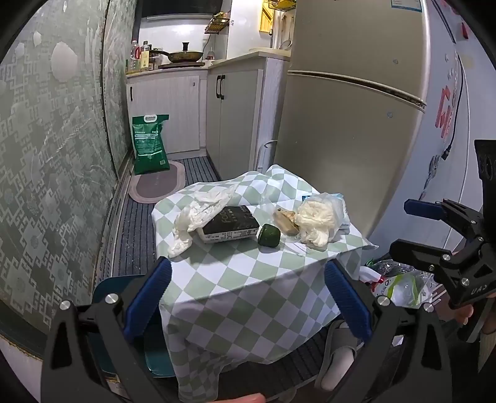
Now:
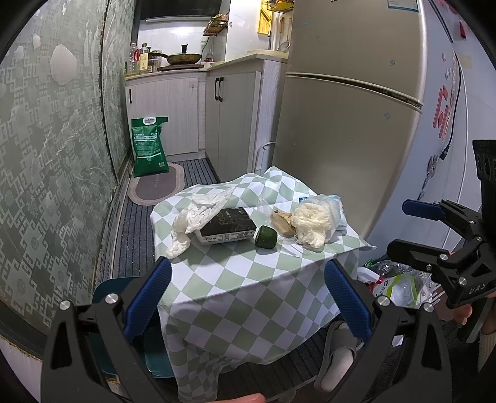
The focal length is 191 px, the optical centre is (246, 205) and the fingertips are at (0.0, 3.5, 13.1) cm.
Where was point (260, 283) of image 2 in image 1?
[263, 282]
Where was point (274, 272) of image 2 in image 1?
[278, 271]
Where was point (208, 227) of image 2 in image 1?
[210, 225]
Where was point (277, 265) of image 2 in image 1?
[280, 263]
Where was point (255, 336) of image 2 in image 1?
[258, 335]
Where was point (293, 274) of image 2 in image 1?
[297, 273]
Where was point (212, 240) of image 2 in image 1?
[215, 238]
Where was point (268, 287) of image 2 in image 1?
[271, 286]
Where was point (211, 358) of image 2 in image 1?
[212, 357]
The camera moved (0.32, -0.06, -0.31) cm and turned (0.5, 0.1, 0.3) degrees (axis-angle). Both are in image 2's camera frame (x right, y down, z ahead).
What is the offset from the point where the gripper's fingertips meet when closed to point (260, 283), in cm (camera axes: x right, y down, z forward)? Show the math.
In image 1: (263, 282)
Lens distortion: small
Corrected for the turn = (263, 282) rotated by (-0.5, -0.1, -0.3) degrees = (263, 284)
Parallax in x = 263 - 260 = 3 px, too small to triangulate
Depth by eye ≈ 19.2 cm
Right of the camera ≈ 1.5 cm
Down from the camera ≈ 8.4 cm
From the fingertips = (right, down, depth) - fingertips = (1.5, 8.4, 19.2) - (0.0, 3.5, 13.1) = (1.5, 4.9, 6.1) cm
Between the fingers? no
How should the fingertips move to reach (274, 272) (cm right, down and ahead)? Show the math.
In image 1: (278, 271)
Lens distortion: small
Corrected for the turn = (278, 271) rotated by (-0.5, -0.1, -0.3) degrees = (278, 273)
Parallax in x = 278 - 274 = 4 px, too small to triangulate
Depth by eye ≈ 20.3 cm
Right of the camera ≈ 3.2 cm
Down from the camera ≈ 7.6 cm
From the fingertips = (right, down, depth) - fingertips = (3.2, 7.6, 20.3) - (0.0, 3.5, 13.1) = (3.2, 4.1, 7.2) cm
Between the fingers? no
